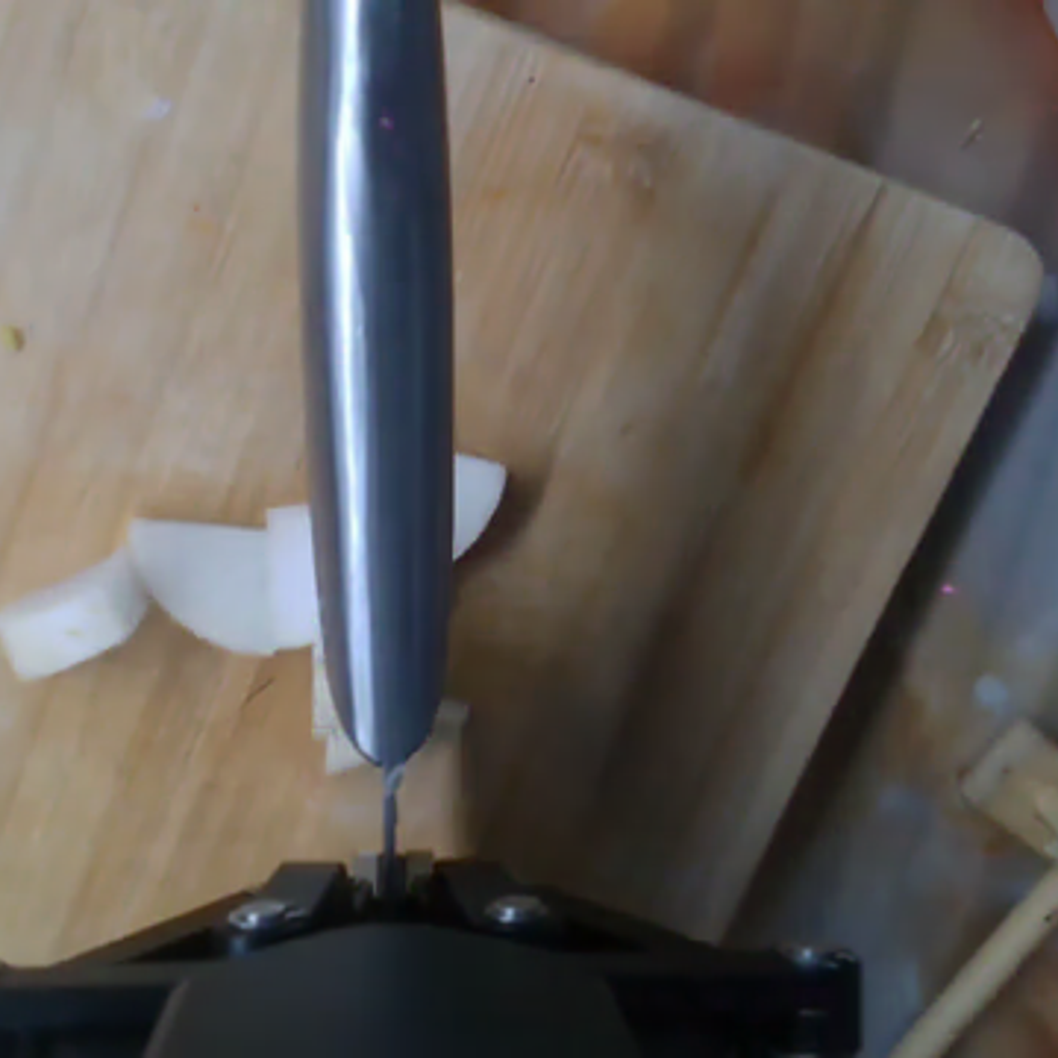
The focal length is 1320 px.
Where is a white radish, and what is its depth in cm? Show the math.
Position in the image: (74, 618)
Edges: (7, 651), (143, 587)
Span in pixels = √((143 - 7)² + (651 - 587)²) = 150 px
Actual span ≈ 3.1 cm
Distance from the camera = focal length × actual span / span in pixels = 1320 × 3.1 / 150 = 27.3 cm
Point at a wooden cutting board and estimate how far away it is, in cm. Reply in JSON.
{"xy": [742, 318], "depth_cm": 27.0}
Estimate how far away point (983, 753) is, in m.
0.30
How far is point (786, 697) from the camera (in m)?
0.28
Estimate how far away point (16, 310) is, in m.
0.28
